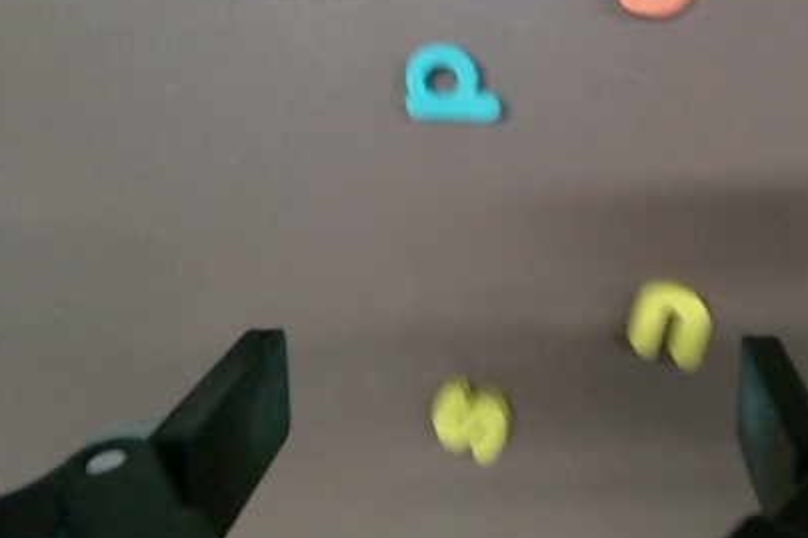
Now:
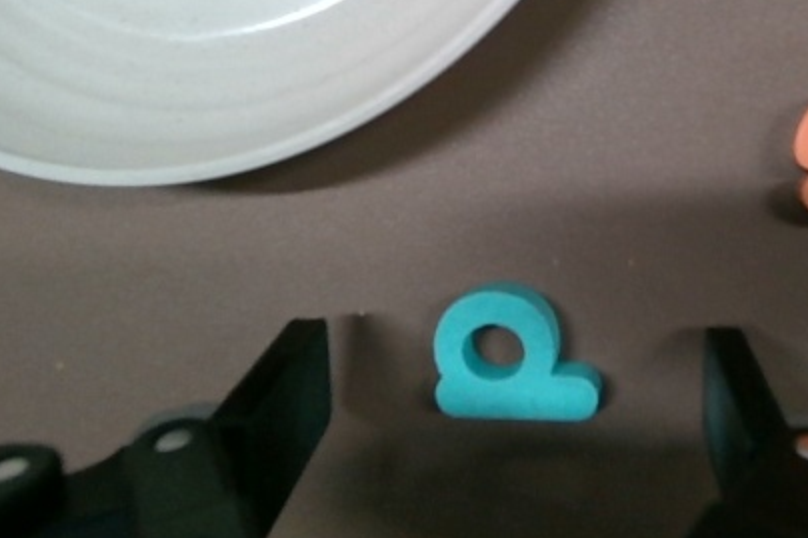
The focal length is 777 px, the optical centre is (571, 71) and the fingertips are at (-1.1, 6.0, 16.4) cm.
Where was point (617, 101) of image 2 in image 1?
out of view
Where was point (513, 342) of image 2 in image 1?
[452, 77]
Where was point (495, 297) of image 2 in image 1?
[441, 45]
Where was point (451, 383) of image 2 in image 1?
[415, 99]
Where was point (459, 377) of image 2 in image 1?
[420, 95]
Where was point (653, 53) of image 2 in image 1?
out of view
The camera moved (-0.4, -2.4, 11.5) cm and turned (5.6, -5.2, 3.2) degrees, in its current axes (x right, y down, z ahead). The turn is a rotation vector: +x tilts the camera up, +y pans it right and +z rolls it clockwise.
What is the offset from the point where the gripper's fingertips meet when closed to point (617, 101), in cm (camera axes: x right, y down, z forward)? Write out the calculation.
In image 1: out of view, so can't triangulate
Depth by eye ≈ 15.7 cm
Right of the camera = (x − centre x) × depth / focal length = (617 − 571) × 15.7 / 777 = 0.9 cm
Down from the camera = (y − centre y) × depth / focal length = (101 − 71) × 15.7 / 777 = 0.6 cm
Offset = (right, down, depth) − fingertips = (0.9, 0.6, 15.7) − (-1.1, 6.0, 16.4) = (2.0, -5.4, -0.7) cm
If I closed now, would that point be between the fingertips? no
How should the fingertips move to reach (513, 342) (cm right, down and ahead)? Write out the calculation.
In image 1: (452, 77)
Lens distortion: small
With the camera's turn undone = (452, 77) rotated by (-5.6, 5.2, -3.2) degrees = (526, 157)
Disparity in y = 157 − 342 = -185 px
Pixels from centre = 157 − 71 = 86 px
Depth = (focal length × move down − pixels from centre × move ahead) / disparity = (777 × (-2.4) − 86 × 11.5) / (-185) = (-1864.8 − 989) / (-185) = -2853.8 / (-185) = 15.4 cm
Right of the camera = (x − centre x) × depth / focal length = (513 − 571) × 15.4 / 777 = -1.1 cm
Down from the camera = (y − centre y) × depth / focal length = (342 − 71) × 15.4 / 777 = 5.4 cm
Offset = (right, down, depth) − fingertips = (-1.1, 5.4, 15.4) − (-1.1, 6.0, 16.4) = (0.0, -0.6, -1.0) cm
If I closed now, would that point be between the fingertips? yes
